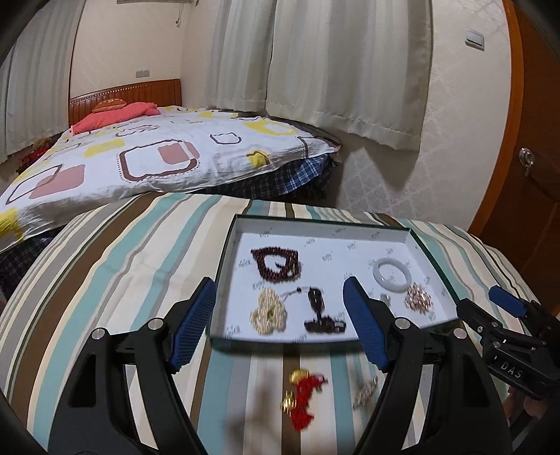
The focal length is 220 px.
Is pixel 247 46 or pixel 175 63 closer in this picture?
pixel 247 46

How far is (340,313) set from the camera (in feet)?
0.80

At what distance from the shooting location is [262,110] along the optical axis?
3.934ft

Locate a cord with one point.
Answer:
(318, 309)

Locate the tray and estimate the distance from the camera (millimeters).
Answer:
(325,224), 354 millimeters

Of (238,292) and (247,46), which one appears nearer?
(238,292)

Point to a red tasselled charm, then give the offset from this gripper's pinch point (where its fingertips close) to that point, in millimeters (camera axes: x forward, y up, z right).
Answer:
[304,399], offset (18, -123, 22)

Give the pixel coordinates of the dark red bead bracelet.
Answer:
(276, 267)

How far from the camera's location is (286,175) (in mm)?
840

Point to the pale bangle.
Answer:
(391, 275)

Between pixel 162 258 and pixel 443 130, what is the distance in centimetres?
96.9

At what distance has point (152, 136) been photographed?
28.34 inches

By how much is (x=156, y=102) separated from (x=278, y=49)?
178.2cm

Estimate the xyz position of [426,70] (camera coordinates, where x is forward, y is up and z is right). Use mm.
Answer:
(523, 599, 563)

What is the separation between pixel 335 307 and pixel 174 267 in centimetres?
22.1

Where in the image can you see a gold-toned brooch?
(417, 298)

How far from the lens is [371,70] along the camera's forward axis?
0.66m

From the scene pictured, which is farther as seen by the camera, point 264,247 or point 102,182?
point 102,182

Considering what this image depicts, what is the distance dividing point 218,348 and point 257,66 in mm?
1344

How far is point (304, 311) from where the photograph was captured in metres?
0.24

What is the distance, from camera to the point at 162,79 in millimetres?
1818

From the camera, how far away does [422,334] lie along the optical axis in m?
0.06

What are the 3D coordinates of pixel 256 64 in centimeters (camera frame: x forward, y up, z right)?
(100.3, 94.4, -14.0)
